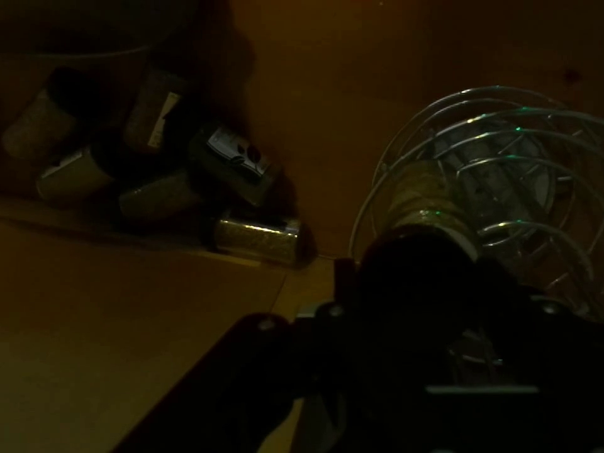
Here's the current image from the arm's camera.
Tell me which of point column 280, row 278 and point column 508, row 24 sits nearer to the lens. Reply in plain English.
Answer:
Point column 508, row 24, I think.
Along the viewing direction, how far away is point column 312, row 195? Reply in plain English.
Answer:
Around 426 millimetres.
Depth estimate for point column 151, row 148, please. Reply in plain English.
Answer:
The camera is 403 millimetres from point column 151, row 148.
From this vantage point, how far off is point column 27, row 140? Reply in plain English.
Answer:
It's about 428 millimetres away.
How far apart, point to point, are point column 150, row 151 and point column 508, row 24? Reply in plain English.
Answer:
Roughly 303 millimetres.
For this image, determine the depth of point column 239, row 23. Reply in plain English.
Answer:
Point column 239, row 23 sits about 383 millimetres away.
Let me know the depth of point column 150, row 151. Reply in plain English.
Answer:
Roughly 404 millimetres from the viewpoint.
Work out how far point column 239, row 23 is from point column 280, row 278. Reply in plain English.
Answer:
Looks like 216 millimetres.
